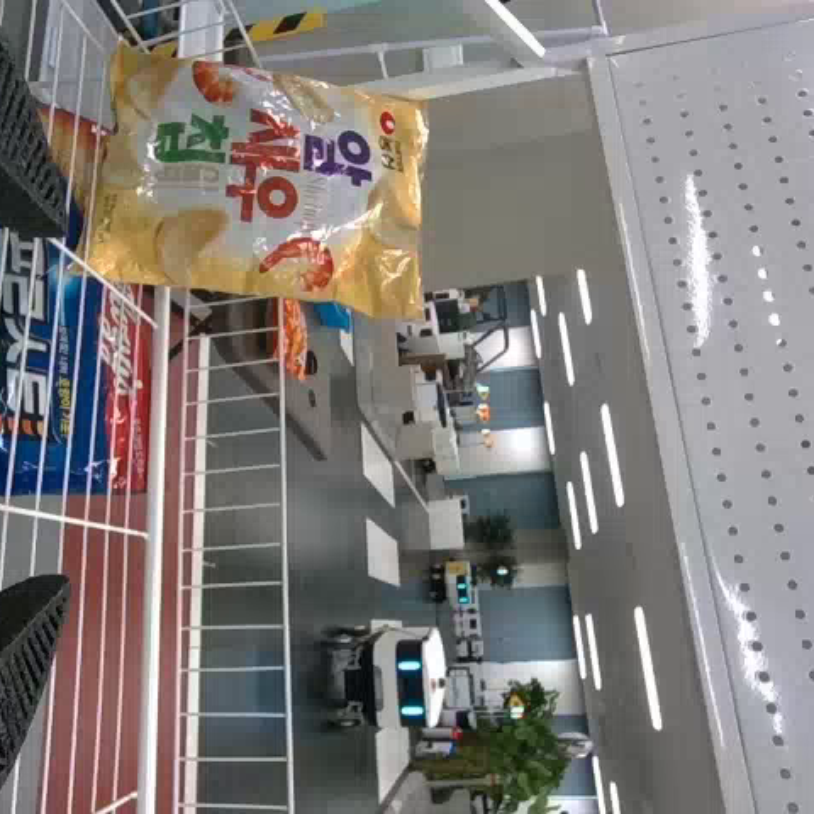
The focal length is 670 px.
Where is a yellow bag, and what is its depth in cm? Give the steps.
Pixel: (250, 182)
Edges: (105, 161), (419, 205)
Apparent size = sqrt((419 - 105)^2 + (205 - 161)^2) = 317 px
Actual size ≈ 22.2 cm
Distance = focal length * actual size / apparent size = 670 * 22.2 / 317 = 46.9 cm
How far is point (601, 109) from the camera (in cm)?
48.0
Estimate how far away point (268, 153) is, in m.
0.46
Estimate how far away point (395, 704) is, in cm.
394.4
